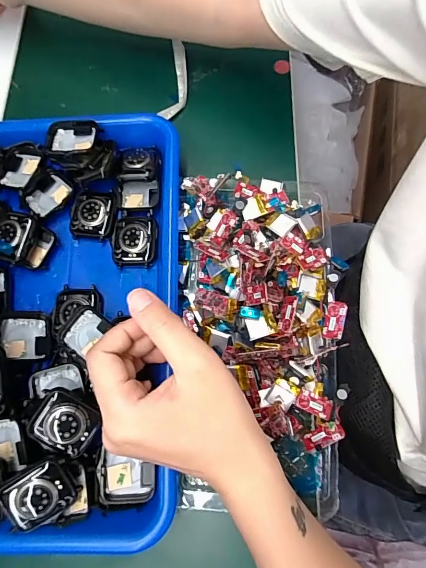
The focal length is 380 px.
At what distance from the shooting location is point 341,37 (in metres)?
0.261

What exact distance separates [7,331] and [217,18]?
29.5cm

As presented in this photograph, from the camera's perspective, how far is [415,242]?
0.977ft

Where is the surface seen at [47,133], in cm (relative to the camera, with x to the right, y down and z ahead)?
(-14.5, -13.2, 33.2)

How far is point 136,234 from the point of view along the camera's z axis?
0.309m

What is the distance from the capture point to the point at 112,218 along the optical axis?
1.038ft

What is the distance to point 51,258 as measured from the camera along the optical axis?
12.33 inches

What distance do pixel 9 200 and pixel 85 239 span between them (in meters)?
0.078

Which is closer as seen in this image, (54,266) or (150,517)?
(150,517)

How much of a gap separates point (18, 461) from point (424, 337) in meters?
0.307

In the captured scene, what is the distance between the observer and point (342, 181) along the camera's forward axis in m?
0.844

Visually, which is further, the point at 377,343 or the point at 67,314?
the point at 377,343

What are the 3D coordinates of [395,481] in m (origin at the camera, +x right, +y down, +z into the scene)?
(0.175, 0.190, 0.365)

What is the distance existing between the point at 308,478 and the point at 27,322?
0.242 meters

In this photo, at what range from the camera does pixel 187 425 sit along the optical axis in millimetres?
196

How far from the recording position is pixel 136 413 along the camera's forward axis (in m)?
0.190

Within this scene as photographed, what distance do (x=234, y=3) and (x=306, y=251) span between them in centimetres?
19.8

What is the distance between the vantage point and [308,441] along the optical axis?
27.0 cm

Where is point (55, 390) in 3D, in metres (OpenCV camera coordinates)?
(-0.103, 0.070, 0.249)

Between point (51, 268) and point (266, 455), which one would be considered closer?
point (266, 455)

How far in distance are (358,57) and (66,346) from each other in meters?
0.296

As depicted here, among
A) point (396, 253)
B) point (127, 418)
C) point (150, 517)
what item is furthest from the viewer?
point (396, 253)

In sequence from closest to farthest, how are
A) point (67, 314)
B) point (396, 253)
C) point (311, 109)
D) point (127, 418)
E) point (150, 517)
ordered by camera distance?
point (127, 418)
point (150, 517)
point (67, 314)
point (396, 253)
point (311, 109)
